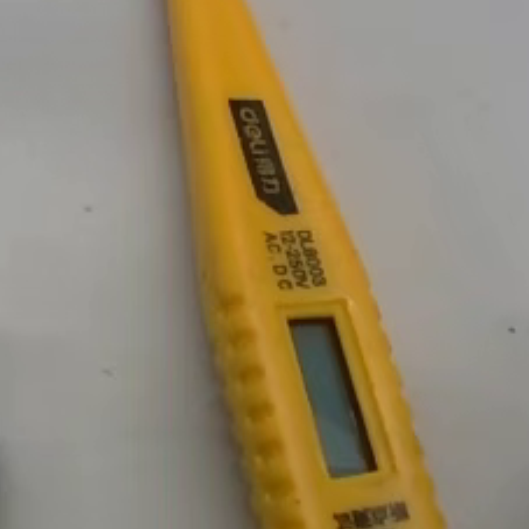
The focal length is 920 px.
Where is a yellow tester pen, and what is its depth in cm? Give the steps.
Location: (311, 381)
Edges: (223, 378), (381, 329)
Apparent span = sqrt((381 - 223)^2 + (378 - 329)^2) = 165 px
Physical span ≈ 1.7 cm
Depth = focal length * physical span / apparent span = 920 * 1.7 / 165 = 9.5 cm
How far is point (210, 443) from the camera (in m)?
0.097
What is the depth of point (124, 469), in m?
0.095
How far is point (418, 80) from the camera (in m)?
0.115
